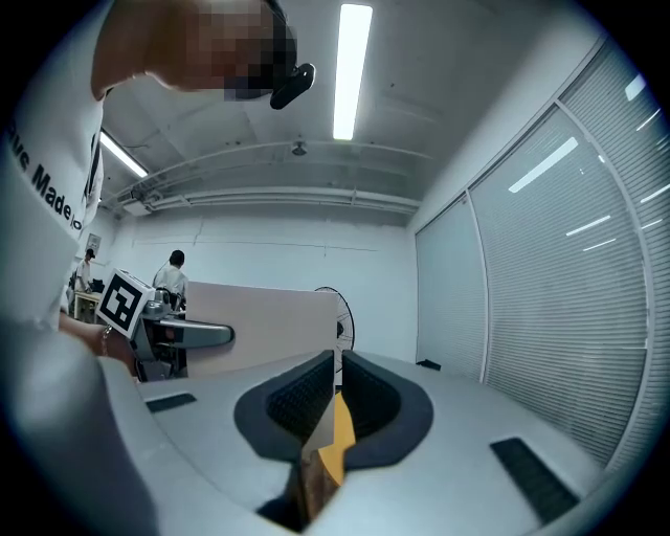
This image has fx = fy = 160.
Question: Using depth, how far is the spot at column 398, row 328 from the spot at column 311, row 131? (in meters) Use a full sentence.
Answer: The 3D distance between the spot at column 398, row 328 and the spot at column 311, row 131 comes to 3.64m.

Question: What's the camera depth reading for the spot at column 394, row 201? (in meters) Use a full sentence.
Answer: The spot at column 394, row 201 lies at roughly 2.29m from the camera.

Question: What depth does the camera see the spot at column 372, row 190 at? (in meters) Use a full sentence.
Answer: From the lens, the spot at column 372, row 190 is about 2.77m away.

